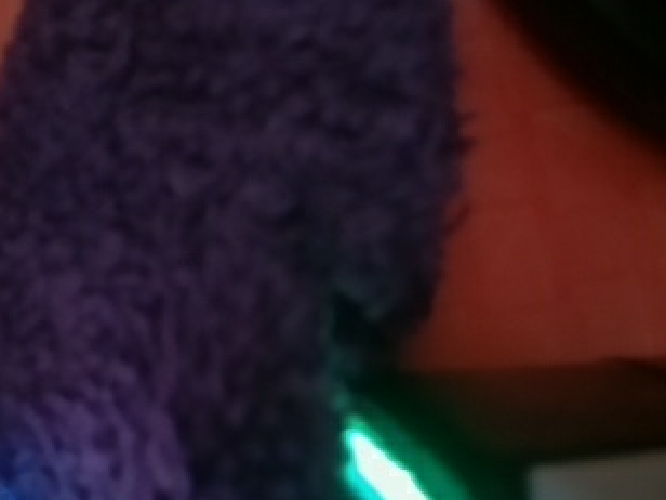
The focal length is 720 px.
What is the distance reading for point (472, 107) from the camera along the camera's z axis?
6.8 centimetres

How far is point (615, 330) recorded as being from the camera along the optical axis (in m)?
0.070

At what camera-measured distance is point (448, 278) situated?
67mm

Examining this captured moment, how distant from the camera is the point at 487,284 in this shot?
0.068m

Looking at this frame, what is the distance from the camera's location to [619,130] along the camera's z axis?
0.230 ft

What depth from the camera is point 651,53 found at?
2.34 inches

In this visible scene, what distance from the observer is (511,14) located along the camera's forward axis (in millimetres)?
69

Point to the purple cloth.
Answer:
[221, 260]

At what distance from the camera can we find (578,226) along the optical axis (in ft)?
0.228
